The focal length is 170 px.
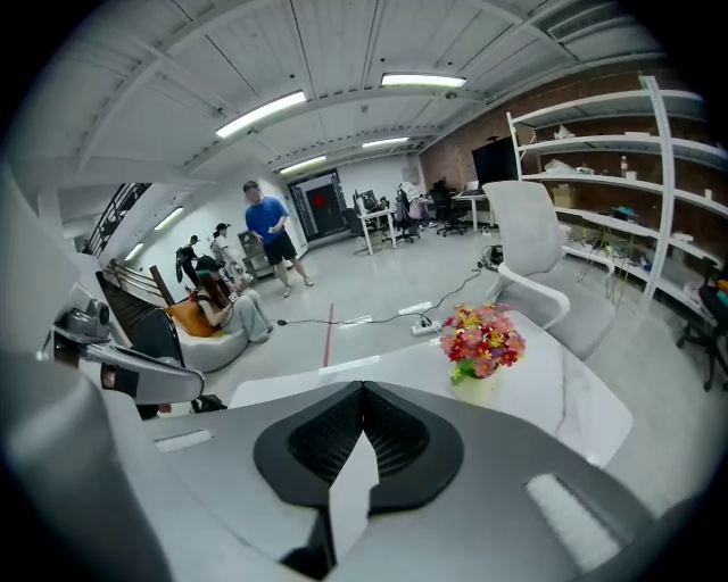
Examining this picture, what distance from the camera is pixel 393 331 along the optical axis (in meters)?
1.212

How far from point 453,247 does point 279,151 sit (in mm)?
4370

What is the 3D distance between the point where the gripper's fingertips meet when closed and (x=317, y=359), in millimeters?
1149

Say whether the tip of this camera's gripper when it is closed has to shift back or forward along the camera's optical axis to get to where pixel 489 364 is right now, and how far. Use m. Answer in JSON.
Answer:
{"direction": "forward", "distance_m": 0.103}

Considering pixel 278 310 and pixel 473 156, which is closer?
pixel 278 310

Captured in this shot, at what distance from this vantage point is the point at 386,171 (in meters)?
4.880

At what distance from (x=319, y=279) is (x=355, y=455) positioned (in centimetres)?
262.5

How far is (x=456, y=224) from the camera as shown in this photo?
3464mm

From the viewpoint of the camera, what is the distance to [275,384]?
469 millimetres

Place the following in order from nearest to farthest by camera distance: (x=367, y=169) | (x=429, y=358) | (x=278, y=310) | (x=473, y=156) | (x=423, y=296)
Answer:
(x=429, y=358) → (x=423, y=296) → (x=278, y=310) → (x=473, y=156) → (x=367, y=169)

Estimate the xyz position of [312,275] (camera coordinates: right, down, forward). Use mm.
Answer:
(-935, -367, 2995)

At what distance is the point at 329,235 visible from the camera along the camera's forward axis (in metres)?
5.717

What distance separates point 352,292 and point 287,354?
0.979 meters

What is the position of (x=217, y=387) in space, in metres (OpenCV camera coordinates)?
(-1.203, 0.748, 1.056)

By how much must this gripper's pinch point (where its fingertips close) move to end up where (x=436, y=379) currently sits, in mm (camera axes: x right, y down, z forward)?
(180, 148, 267)

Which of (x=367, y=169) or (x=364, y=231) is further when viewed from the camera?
(x=367, y=169)

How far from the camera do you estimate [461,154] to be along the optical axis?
3.193m

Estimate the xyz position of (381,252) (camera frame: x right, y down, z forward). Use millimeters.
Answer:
(325, -812, 3157)

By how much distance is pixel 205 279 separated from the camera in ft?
4.044

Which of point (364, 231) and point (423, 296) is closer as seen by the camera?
point (423, 296)

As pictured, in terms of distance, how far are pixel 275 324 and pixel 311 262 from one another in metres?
2.599

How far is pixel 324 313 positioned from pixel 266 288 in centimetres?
208.9

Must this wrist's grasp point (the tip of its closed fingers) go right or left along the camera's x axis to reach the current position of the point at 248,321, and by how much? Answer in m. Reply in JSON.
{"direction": "left", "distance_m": 1.060}

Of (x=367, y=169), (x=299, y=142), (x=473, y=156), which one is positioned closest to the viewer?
(x=473, y=156)

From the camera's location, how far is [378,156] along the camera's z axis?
4.528m

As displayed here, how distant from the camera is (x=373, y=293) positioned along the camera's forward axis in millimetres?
1816

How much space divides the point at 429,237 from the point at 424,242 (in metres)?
0.430
